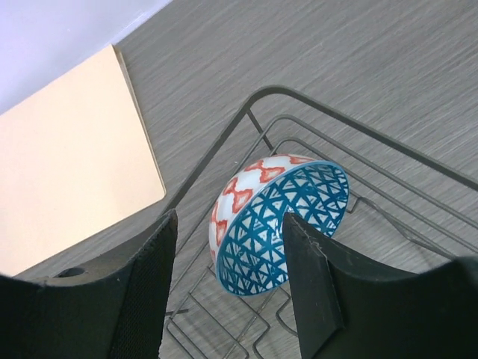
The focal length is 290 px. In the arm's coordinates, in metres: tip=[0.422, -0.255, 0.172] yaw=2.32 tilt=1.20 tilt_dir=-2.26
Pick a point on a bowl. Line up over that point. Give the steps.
Bowl: at (304, 186)
Where the gripper would land: (276, 240)
Error right in the picture ~ 0.029 m
Error up in the picture ~ 0.041 m
Picture right, in the arm's axes = (cos(yaw), sin(yaw)) = (cos(2.32), sin(2.32)) = (-0.681, 0.732)
Picture up, in the arm's axes = (-sin(yaw), cos(yaw)) = (-0.732, -0.681)
Move = error right * picture right + error up * picture up = 0.029 * (-0.681, 0.732) + 0.041 * (-0.732, -0.681) = (-0.050, -0.007) m
New position = tip + move = (0.422, -0.255) + (-0.050, -0.007) = (0.372, -0.262) m
Length of the move = sqrt((-0.050)**2 + (-0.007)**2) = 0.050 m
Lined up before the move (within 0.02 m)? 0.050 >= 0.02, so no
